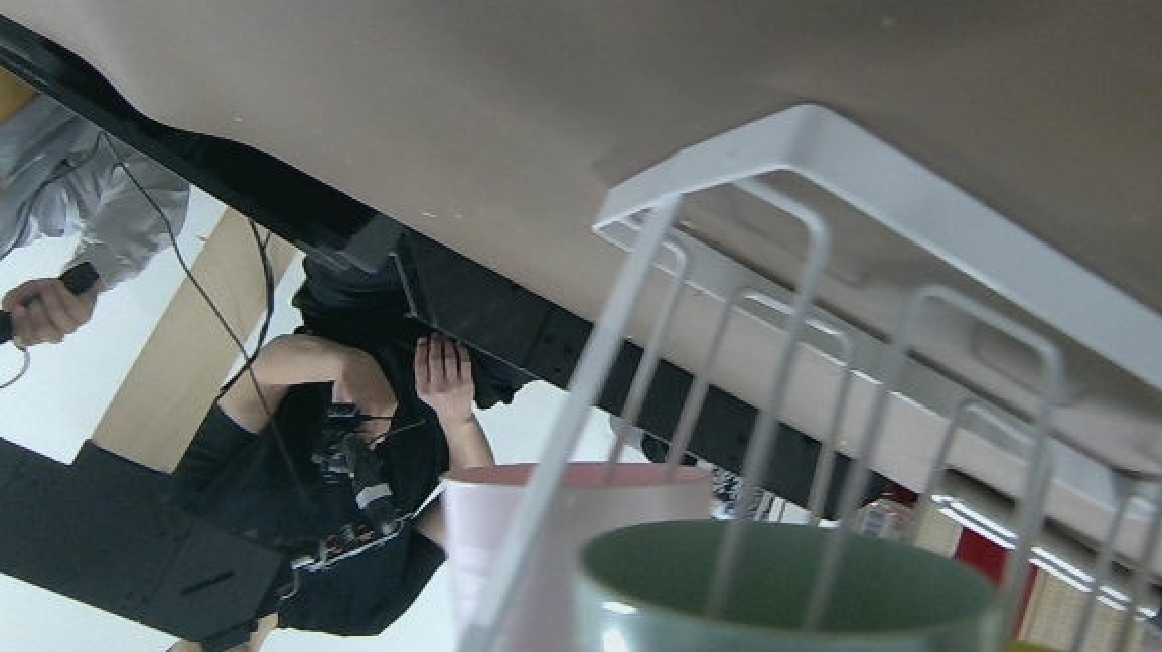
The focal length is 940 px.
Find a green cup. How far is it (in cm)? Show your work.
Position in the image: (911, 610)
Endpoints: (578, 596), (995, 596)
Span in the image = 995 - 578 = 417 px
Actual span ≈ 7.3 cm
Distance = focal length * actual span / span in the image = 940 * 7.3 / 417 = 16.5 cm
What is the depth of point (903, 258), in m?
0.237
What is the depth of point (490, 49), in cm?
22.7
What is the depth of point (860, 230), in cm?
23.1
